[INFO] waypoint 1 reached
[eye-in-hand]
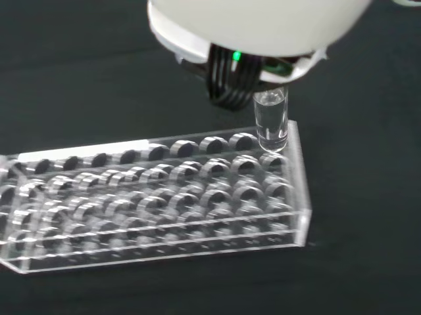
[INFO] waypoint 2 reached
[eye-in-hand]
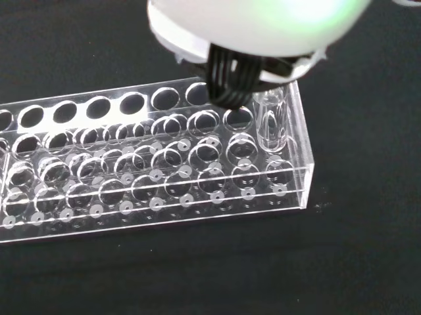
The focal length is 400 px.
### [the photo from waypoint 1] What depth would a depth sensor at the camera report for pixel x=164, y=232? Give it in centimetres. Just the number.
35.5

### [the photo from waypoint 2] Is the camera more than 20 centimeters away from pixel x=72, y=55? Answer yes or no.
Yes

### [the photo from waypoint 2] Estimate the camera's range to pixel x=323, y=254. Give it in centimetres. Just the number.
28.4

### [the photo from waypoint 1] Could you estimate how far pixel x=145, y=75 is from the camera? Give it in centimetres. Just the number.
47.2

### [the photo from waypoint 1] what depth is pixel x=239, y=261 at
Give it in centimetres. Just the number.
34.4

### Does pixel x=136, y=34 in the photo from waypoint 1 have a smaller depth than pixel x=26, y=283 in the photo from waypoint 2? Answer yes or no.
No

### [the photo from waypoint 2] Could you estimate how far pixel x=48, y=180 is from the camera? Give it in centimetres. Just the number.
31.2

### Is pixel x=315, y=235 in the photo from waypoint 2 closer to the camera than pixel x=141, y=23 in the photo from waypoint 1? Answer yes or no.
Yes

